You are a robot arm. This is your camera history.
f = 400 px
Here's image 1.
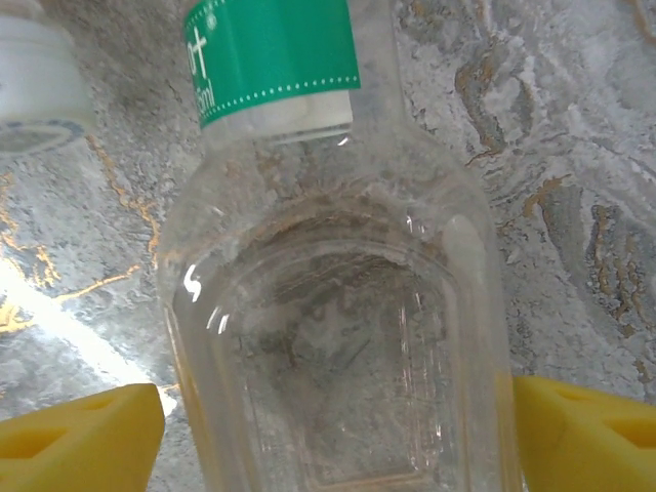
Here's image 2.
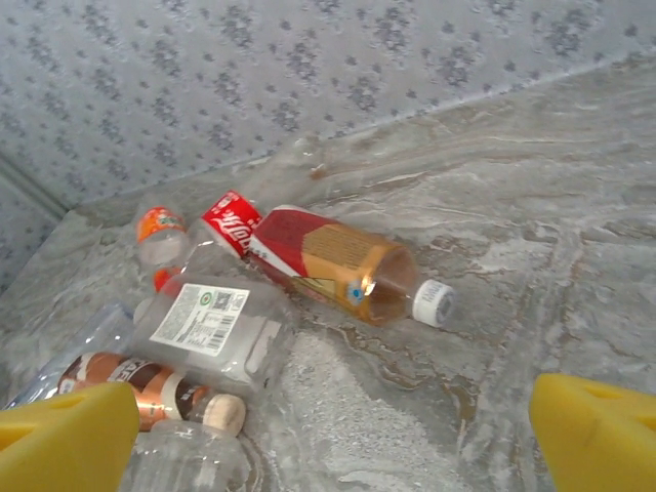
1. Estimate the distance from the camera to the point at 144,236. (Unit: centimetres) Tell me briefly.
Somewhere near 47.3 cm.
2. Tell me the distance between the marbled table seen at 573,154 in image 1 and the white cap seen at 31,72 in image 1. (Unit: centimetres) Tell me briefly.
About 12.7 cm.
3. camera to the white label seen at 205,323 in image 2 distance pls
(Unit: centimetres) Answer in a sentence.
I'd estimate 33.4 cm.
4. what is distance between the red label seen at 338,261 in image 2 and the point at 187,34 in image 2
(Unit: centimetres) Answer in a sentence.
That's roughly 38.5 cm.
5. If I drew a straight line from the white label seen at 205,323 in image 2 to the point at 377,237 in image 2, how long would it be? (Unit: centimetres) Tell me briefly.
~16.0 cm
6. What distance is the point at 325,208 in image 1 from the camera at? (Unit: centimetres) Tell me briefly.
Close to 11.3 cm.
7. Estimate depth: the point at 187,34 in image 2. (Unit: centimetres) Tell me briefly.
Depth: 49.4 cm.
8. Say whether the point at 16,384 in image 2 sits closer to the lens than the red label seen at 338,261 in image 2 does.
no
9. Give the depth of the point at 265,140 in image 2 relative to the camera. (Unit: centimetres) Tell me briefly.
60.1 cm from the camera.
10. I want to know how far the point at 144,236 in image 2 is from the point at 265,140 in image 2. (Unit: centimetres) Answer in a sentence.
I get 23.1 cm.
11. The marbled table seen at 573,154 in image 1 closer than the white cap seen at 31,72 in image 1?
no
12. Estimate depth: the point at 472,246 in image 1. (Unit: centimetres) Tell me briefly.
11.4 cm from the camera.
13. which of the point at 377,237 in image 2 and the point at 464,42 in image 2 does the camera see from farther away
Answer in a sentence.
I think the point at 464,42 in image 2.
